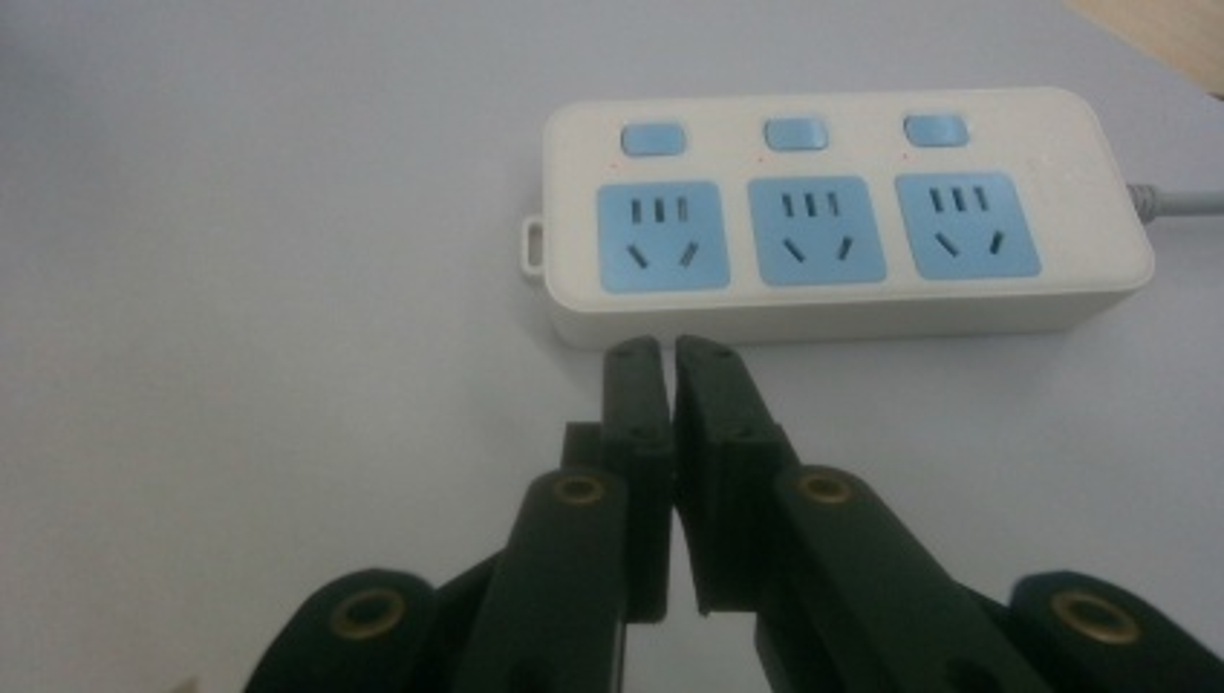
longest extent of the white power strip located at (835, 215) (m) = 0.179
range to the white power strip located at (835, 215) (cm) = 17.5
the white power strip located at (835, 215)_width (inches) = 2.9
